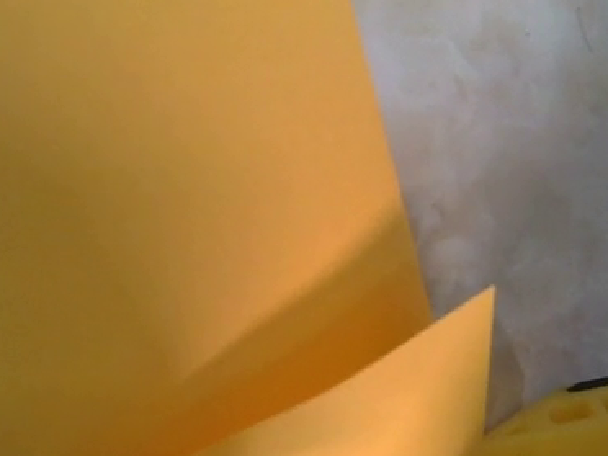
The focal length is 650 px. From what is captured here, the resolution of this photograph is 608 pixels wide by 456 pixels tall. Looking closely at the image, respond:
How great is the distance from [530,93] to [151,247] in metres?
0.10

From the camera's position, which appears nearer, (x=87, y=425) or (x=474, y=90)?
(x=87, y=425)

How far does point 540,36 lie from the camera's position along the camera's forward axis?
0.16 m

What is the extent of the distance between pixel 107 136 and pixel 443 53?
0.07m

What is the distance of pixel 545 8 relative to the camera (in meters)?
0.16

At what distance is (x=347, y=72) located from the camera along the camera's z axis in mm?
118

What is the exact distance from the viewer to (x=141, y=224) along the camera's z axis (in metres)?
0.09

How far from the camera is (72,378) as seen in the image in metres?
0.09

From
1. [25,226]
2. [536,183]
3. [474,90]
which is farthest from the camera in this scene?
[536,183]

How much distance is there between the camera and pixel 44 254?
86mm

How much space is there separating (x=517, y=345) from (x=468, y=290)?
0.096ft

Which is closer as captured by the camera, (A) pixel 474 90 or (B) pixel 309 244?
(B) pixel 309 244

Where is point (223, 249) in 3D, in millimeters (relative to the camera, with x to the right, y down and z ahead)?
(-13, 4, 104)

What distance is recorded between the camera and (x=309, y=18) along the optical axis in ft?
0.36

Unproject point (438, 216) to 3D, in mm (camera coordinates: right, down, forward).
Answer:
(29, -2, 139)

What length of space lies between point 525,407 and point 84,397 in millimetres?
125

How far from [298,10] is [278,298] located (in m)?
0.05

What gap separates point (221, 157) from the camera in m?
0.10

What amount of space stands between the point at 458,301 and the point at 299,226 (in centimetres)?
5.2

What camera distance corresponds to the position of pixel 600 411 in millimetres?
146

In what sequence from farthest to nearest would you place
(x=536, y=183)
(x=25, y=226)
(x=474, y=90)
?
(x=536, y=183)
(x=474, y=90)
(x=25, y=226)

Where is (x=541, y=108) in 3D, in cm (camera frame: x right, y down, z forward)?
(5.8, -2.9, 16.0)

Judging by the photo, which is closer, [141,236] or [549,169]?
[141,236]
